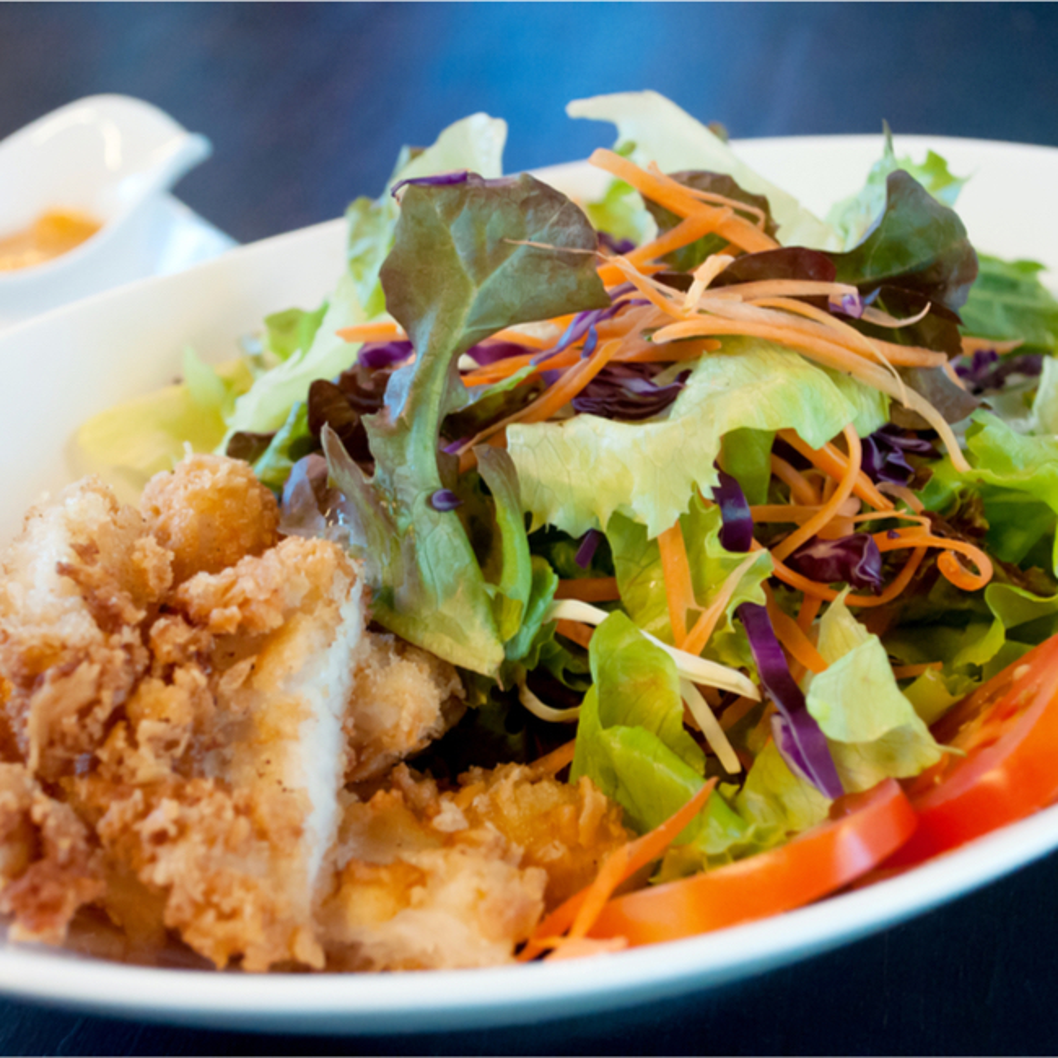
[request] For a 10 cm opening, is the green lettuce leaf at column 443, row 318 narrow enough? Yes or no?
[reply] Yes.
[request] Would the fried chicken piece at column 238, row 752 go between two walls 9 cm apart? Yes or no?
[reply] Yes.
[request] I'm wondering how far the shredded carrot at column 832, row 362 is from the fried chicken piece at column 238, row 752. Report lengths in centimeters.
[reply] 14.0 cm.
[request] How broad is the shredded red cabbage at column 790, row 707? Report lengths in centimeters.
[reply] 0.7 cm.
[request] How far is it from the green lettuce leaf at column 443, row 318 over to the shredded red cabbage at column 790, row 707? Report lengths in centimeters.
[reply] 9.8 cm.
